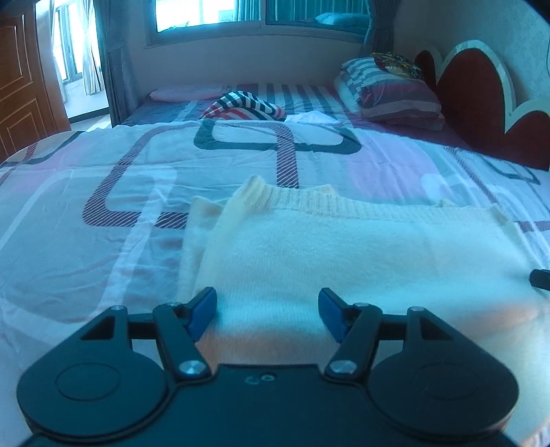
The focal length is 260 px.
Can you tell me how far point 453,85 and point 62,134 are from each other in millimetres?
1821

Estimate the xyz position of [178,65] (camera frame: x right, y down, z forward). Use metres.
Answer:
(-0.655, -1.210, 1.472)

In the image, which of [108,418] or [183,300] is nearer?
[108,418]

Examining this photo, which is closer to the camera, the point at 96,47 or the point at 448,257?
the point at 448,257

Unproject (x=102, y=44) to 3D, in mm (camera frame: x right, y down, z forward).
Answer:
(-1196, -1357, 1154)

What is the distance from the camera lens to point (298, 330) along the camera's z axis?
14.5 centimetres

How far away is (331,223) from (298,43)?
1774 millimetres

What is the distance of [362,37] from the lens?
136.9 centimetres

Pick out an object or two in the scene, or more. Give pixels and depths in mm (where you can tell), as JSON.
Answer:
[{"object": "white cloth", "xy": [312, 118]}, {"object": "bed cover", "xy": [102, 240], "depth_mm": 218}, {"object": "cream knitted sweater", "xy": [343, 247], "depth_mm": 203}, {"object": "red headboard", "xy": [481, 103]}, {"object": "striped garment", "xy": [244, 106], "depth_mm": 786}, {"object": "wooden door", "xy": [24, 86]}]

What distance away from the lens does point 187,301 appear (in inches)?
6.74

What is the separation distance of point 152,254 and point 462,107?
162.6cm

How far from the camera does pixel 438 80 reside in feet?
3.810

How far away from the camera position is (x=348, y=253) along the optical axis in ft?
0.650

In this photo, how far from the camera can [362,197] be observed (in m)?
0.275

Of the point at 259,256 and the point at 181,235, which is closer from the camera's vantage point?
the point at 259,256

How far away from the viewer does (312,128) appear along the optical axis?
39.5cm

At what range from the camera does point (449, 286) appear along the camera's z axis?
16.9 cm

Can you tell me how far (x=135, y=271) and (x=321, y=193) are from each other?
0.626 feet
